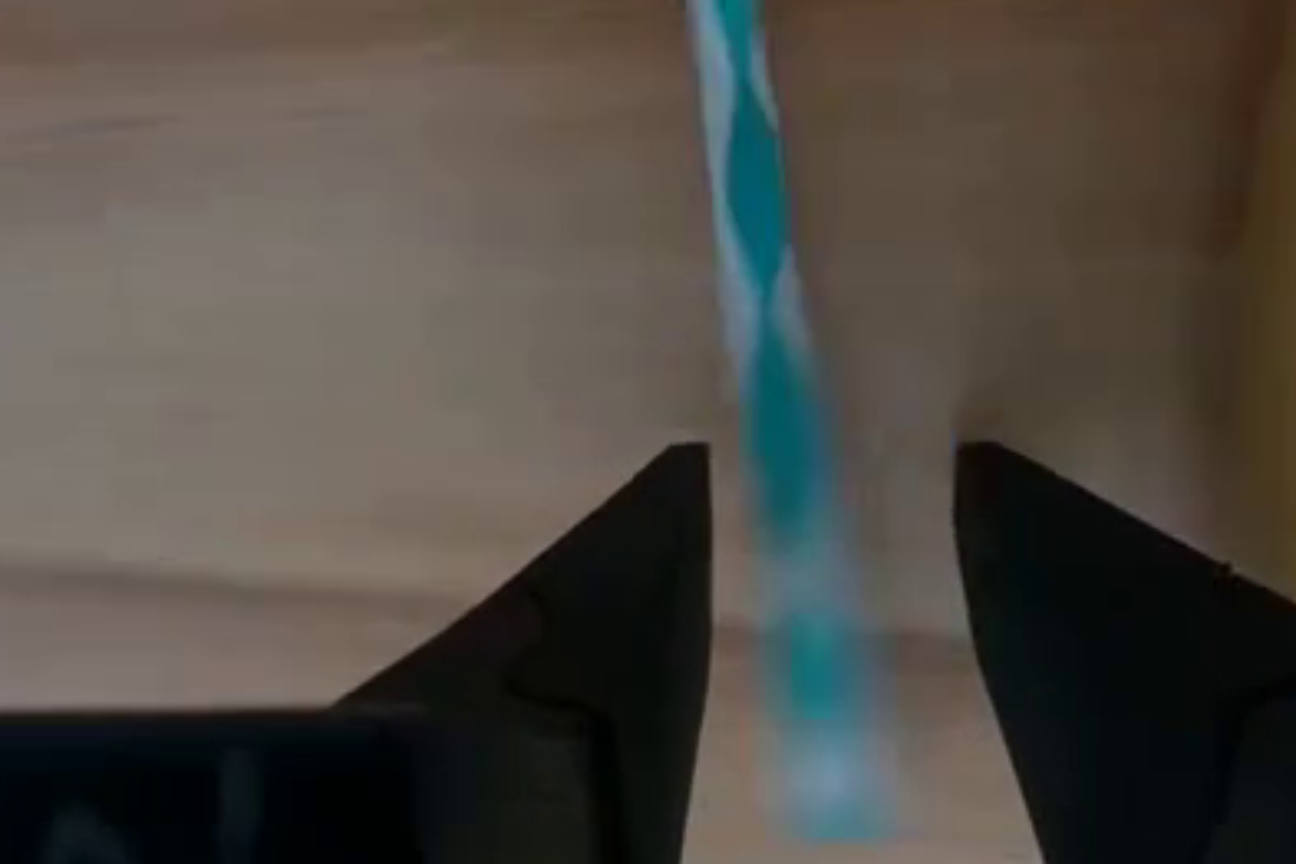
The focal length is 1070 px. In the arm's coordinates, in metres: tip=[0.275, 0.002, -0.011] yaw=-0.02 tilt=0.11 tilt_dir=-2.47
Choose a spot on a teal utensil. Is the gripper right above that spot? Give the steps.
Teal utensil: at (766, 390)
Where the gripper would land: (845, 461)
Gap right in the picture ≈ -0.009 m
Gap up in the picture ≈ 0.008 m
Picture right, in the arm's axes = (cos(yaw), sin(yaw)) = (cos(-0.02), sin(-0.02)) = (1.000, -0.020)
Picture up, in the arm's axes = (-sin(yaw), cos(yaw)) = (0.020, 1.000)
Move = gap right × picture right + gap up × picture up = -0.009 × (1.000, -0.020) + 0.008 × (0.020, 1.000) = (-0.009, 0.008) m
New position = tip + move = (0.275, 0.002) + (-0.009, 0.008) = (0.266, 0.010) m
Distance to move = √((-0.009)² + 0.008²) = 0.012 m
Lined up (within 0.02 m)? 0.012 < 0.02, so yes
